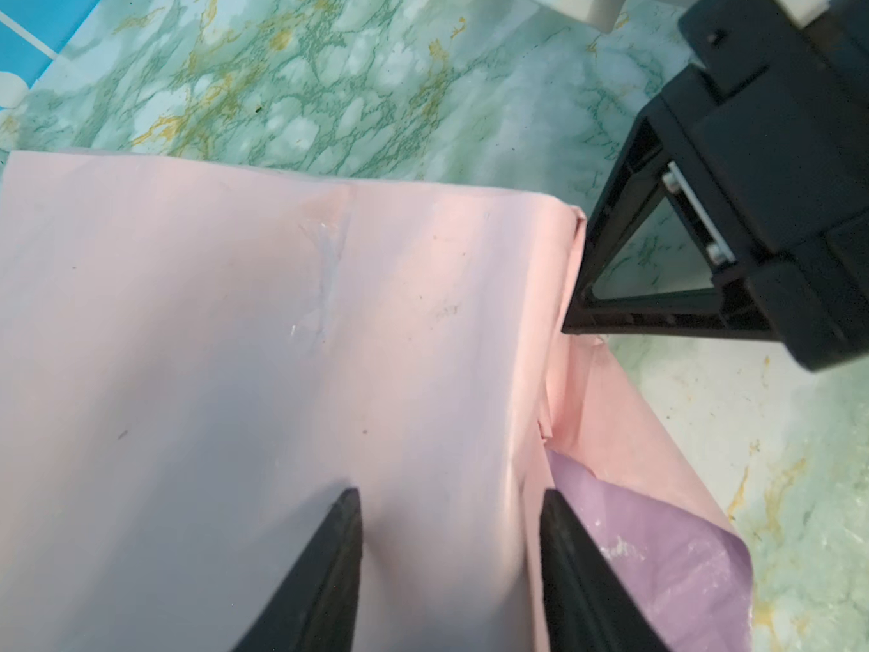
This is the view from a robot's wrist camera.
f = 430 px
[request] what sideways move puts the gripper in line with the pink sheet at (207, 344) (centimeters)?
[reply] 6.3 centimeters to the left.
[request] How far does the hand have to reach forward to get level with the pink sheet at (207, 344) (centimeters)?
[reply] 3.2 centimeters.
